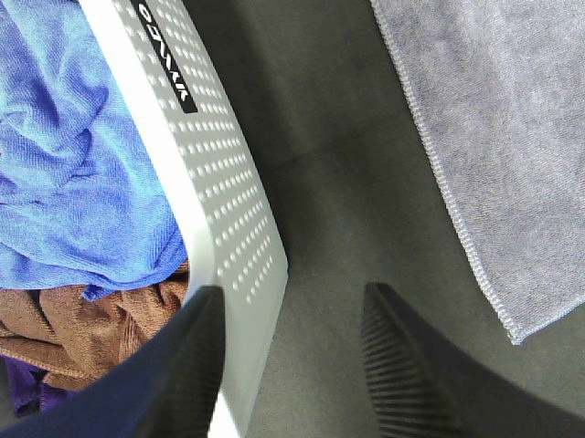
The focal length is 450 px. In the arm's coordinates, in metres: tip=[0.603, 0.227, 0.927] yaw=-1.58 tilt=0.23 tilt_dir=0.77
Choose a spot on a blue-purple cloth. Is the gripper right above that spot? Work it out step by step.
Blue-purple cloth: at (31, 396)
Where the gripper would land: (331, 190)
Error right in the picture ≈ -0.203 m
Error up in the picture ≈ -0.149 m
Picture right, in the arm's axes = (cos(yaw), sin(yaw)) = (cos(-1.58), sin(-1.58)) = (-0.009, -1.000)
Picture up, in the arm's axes = (-sin(yaw), cos(yaw)) = (1.000, -0.009)
Move = error right · picture right + error up · picture up = -0.203 · (-0.009, -1.000) + (-0.149) · (1.000, -0.009) = (-0.147, 0.204) m
Target = tip + move = (0.603, 0.227) + (-0.147, 0.204) = (0.456, 0.431) m
Length of the move = √((-0.147)² + 0.204²) = 0.251 m
Lined up (within 0.02 m)? 0.251 ≥ 0.02, so no
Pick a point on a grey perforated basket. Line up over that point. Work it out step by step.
Grey perforated basket: at (153, 49)
Where the gripper would land: (331, 190)
Error right in the picture ≈ -0.068 m
Error up in the picture ≈ 0.076 m
Picture right, in the arm's axes = (cos(yaw), sin(yaw)) = (cos(-1.58), sin(-1.58)) = (-0.009, -1.000)
Picture up, in the arm's axes = (-sin(yaw), cos(yaw)) = (1.000, -0.009)
Move = error right · picture right + error up · picture up = -0.068 · (-0.009, -1.000) + 0.076 · (1.000, -0.009) = (0.077, 0.067) m
Target = tip + move = (0.603, 0.227) + (0.077, 0.067) = (0.680, 0.294) m
Length of the move = √(0.077² + 0.067²) = 0.102 m
Lined up before moving (within 0.02 m)? 0.102 ≥ 0.02, so no
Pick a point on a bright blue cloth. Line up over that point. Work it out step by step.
Bright blue cloth: at (88, 219)
Where the gripper would land: (331, 190)
Error right in the picture ≈ -0.142 m
Error up in the picture ≈ -0.013 m
Picture right, in the arm's axes = (cos(yaw), sin(yaw)) = (cos(-1.58), sin(-1.58)) = (-0.009, -1.000)
Picture up, in the arm's axes = (-sin(yaw), cos(yaw)) = (1.000, -0.009)
Move = error right · picture right + error up · picture up = -0.142 · (-0.009, -1.000) + (-0.013) · (1.000, -0.009) = (-0.012, 0.142) m
Target = tip + move = (0.603, 0.227) + (-0.012, 0.142) = (0.591, 0.369) m
Length of the move = √((-0.012)² + 0.142²) = 0.143 m
Lined up before moving (within 0.02 m)? 0.143 ≥ 0.02, so no
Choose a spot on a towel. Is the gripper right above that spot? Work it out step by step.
Towel: at (76, 338)
Where the gripper would land: (331, 190)
Error right in the picture ≈ -0.145 m
Error up in the picture ≈ -0.083 m
Picture right, in the arm's axes = (cos(yaw), sin(yaw)) = (cos(-1.58), sin(-1.58)) = (-0.009, -1.000)
Picture up, in the arm's axes = (-sin(yaw), cos(yaw)) = (1.000, -0.009)
Move = error right · picture right + error up · picture up = -0.145 · (-0.009, -1.000) + (-0.083) · (1.000, -0.009) = (-0.082, 0.146) m
Target = tip + move = (0.603, 0.227) + (-0.082, 0.146) = (0.521, 0.373) m
Length of the move = √((-0.082)² + 0.146²) = 0.167 m
Lined up (within 0.02 m)? 0.167 ≥ 0.02, so no
